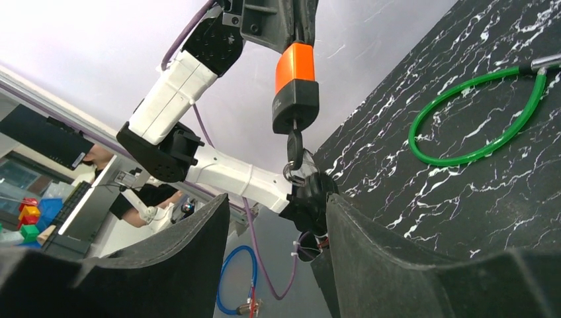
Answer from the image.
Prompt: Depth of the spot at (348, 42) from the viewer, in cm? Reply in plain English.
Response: Approximately 76.8 cm.

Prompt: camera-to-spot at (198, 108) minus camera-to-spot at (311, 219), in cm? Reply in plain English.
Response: by 21.5 cm

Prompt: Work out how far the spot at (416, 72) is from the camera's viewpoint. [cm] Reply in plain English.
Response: Maybe 70.3 cm.

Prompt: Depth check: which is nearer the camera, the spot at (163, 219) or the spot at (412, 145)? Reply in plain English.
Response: The spot at (412, 145) is nearer the lens.

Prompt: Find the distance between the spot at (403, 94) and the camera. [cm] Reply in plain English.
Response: The depth is 69.5 cm.

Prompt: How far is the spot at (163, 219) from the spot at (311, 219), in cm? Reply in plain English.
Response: They're about 109.4 cm apart.

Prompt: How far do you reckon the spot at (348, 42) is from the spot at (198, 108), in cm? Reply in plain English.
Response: Straight line: 44.2 cm.

